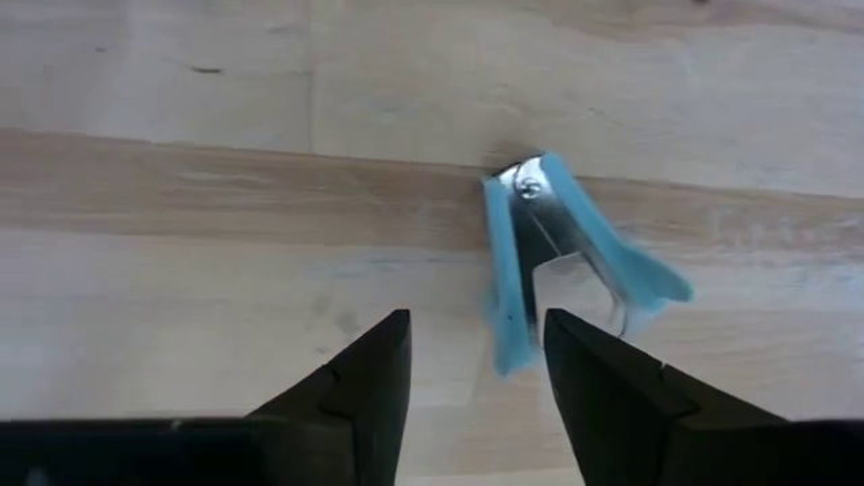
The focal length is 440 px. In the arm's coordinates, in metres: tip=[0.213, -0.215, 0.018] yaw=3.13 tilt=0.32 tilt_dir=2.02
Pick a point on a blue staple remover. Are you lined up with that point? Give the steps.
Blue staple remover: pixel (560, 257)
Going straight down, the gripper lands at: (458, 266)
Error right in the picture ≈ 0.024 m
Error up in the picture ≈ 0.010 m
Picture right, in the arm's axes = (cos(yaw), sin(yaw)) = (cos(3.13), sin(3.13)) = (-1.000, 0.012)
Picture up, in the arm's axes = (-sin(yaw), cos(yaw)) = (-0.012, -1.000)
Move = error right × picture right + error up × picture up = 0.024 × (-1.000, 0.012) + 0.010 × (-0.012, -1.000) = (-0.024, -0.010) m
Goal = tip + move = (0.213, -0.215) + (-0.024, -0.010) = (0.189, -0.225) m
Length of the move = √((-0.024)² + (-0.010)²) = 0.026 m
Lined up (within 0.02 m)? 0.026 ≥ 0.02, so no
